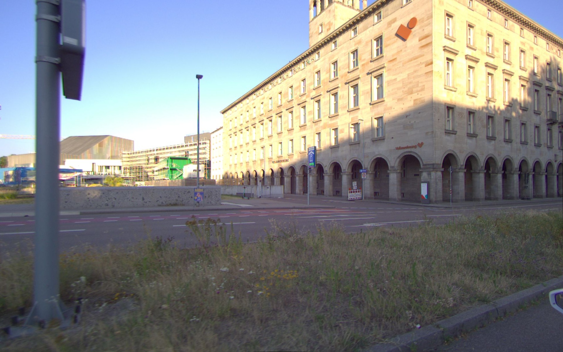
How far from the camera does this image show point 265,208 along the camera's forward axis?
720 inches

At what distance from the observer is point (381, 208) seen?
765 inches

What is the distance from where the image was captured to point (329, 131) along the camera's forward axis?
3733 cm

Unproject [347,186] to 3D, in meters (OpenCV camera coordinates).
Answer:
(7.03, 0.86, 31.55)

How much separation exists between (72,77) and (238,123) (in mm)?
63865

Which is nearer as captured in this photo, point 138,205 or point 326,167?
point 138,205

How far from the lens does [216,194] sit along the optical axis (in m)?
23.9

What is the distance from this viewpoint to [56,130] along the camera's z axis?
9.69ft

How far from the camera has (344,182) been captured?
1377 inches

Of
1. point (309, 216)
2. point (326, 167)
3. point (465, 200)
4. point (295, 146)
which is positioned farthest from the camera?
point (295, 146)

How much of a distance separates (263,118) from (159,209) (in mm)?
38859

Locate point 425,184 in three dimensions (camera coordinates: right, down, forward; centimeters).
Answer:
(1248, 51, 2535)

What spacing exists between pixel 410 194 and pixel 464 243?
27071 millimetres

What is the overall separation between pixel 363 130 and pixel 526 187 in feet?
69.9

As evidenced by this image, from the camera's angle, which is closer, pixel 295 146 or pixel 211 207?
pixel 211 207

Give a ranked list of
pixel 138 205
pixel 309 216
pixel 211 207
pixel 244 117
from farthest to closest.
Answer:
pixel 244 117
pixel 138 205
pixel 211 207
pixel 309 216

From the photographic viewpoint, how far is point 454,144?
27110mm

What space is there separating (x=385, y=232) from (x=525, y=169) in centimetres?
3798

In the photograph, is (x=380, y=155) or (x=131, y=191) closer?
(x=131, y=191)

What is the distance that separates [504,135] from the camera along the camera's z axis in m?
32.5

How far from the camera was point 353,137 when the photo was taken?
114 feet

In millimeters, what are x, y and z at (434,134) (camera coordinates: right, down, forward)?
(13308, -3710, 25517)

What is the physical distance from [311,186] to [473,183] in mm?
19263
